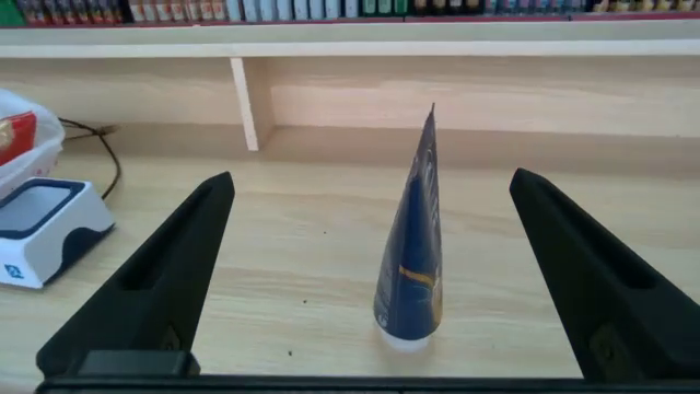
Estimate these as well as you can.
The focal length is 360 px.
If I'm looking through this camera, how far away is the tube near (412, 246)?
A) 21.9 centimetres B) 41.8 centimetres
A
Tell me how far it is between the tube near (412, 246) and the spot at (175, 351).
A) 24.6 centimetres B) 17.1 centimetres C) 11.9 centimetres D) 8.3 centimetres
B
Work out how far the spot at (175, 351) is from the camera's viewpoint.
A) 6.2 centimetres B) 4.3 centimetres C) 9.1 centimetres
A
